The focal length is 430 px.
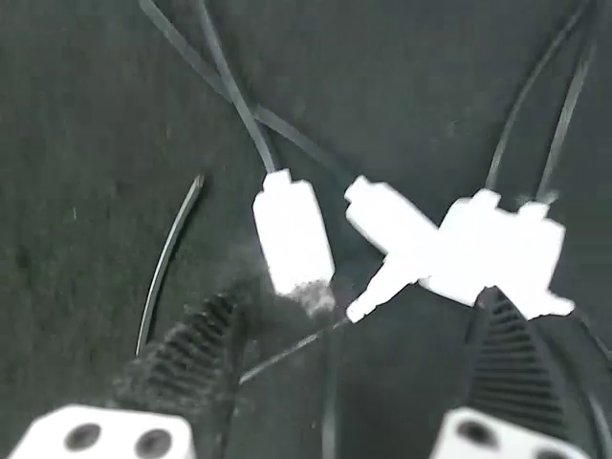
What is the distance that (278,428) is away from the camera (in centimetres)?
23.8

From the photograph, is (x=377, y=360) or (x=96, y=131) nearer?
(x=96, y=131)

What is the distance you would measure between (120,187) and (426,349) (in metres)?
0.181

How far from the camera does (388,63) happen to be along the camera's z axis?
21.5cm

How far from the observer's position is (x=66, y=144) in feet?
0.675

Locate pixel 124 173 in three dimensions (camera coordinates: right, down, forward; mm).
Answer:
(-85, -24, 211)

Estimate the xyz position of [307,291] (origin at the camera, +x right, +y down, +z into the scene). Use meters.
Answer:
(0.004, 0.036, 0.228)

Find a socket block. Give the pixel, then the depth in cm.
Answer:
(503, 253), 21.6 cm

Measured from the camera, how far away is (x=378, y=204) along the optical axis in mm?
214

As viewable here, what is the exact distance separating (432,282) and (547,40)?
13.7 centimetres

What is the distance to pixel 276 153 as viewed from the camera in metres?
0.217

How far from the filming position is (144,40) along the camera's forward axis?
20.3 centimetres

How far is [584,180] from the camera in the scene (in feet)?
0.769

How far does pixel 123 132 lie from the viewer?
0.682 feet

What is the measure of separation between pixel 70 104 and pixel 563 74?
0.245m

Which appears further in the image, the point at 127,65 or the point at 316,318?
the point at 316,318

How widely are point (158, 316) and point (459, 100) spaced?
0.189m
